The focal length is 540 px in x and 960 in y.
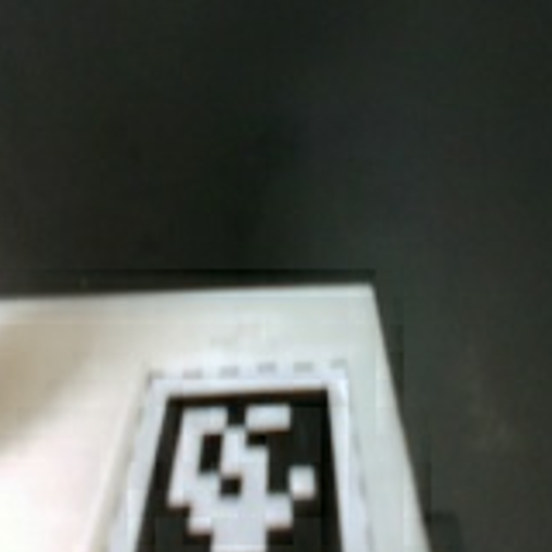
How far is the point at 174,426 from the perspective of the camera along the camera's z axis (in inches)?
3.46

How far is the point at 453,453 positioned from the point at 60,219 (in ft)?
0.34

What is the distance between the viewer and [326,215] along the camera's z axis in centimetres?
13.0

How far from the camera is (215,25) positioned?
0.12 meters

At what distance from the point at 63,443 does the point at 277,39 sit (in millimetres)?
65

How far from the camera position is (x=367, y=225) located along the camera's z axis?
131mm

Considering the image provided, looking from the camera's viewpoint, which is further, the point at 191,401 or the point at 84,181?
the point at 84,181

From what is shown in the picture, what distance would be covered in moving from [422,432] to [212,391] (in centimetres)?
7.2

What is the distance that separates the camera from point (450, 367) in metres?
0.14

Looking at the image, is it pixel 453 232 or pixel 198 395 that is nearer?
pixel 198 395

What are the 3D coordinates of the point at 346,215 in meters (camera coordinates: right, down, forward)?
(0.017, -0.008, 0.130)

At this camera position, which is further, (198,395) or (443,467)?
(443,467)

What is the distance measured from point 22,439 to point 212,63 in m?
0.06

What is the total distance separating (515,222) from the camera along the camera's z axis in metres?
0.13

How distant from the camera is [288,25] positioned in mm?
121

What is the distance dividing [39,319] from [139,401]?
0.03m

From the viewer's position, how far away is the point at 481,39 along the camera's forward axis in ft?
0.40

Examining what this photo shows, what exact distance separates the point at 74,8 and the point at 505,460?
124 millimetres

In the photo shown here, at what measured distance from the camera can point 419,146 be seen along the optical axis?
126 mm

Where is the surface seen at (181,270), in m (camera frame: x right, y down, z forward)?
(-0.023, -0.001, 0.135)

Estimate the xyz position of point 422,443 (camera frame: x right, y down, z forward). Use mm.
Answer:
(39, 25, 144)
